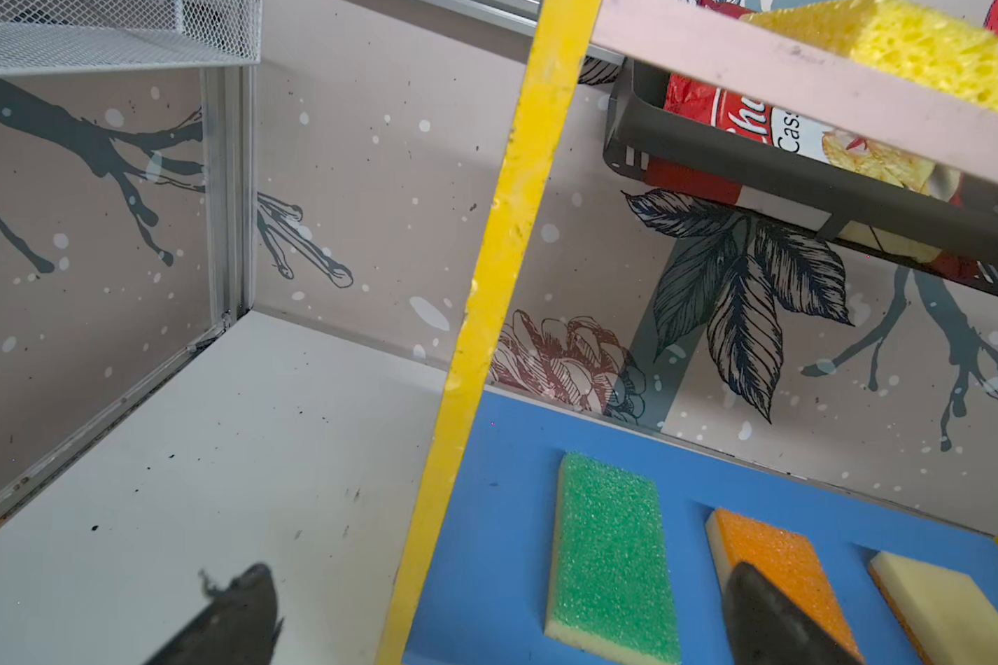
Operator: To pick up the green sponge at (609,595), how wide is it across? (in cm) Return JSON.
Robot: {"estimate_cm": 7.1}
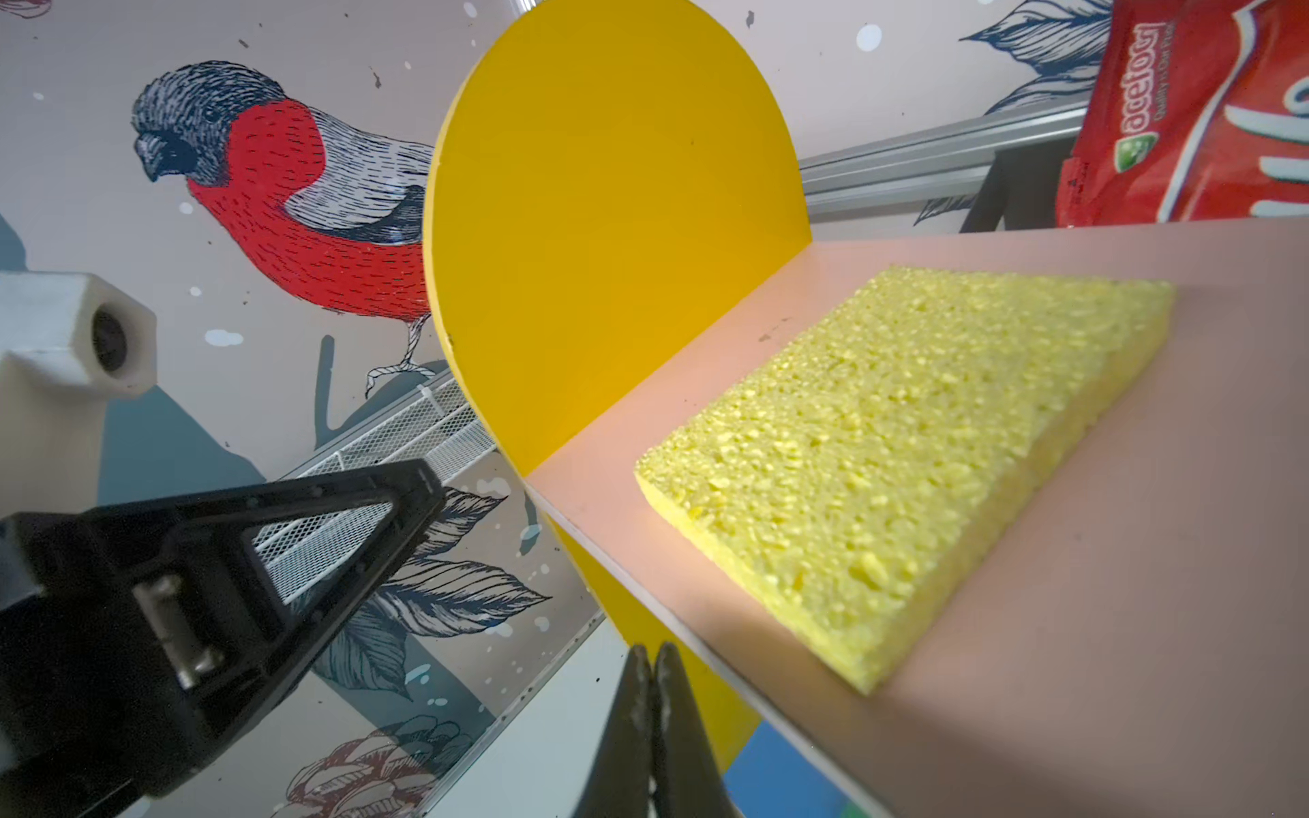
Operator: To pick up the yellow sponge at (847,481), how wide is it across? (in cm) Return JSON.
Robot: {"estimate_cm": 7.7}
